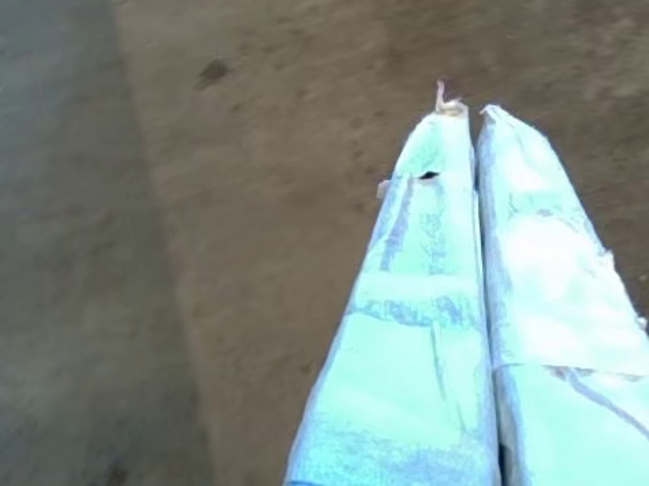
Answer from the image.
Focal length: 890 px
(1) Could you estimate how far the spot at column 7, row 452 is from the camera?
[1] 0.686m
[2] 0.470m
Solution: 1
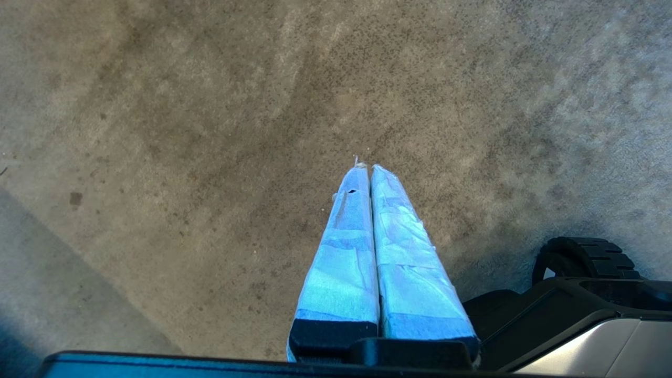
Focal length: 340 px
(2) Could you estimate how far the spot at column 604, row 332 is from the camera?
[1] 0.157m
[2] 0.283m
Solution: 2
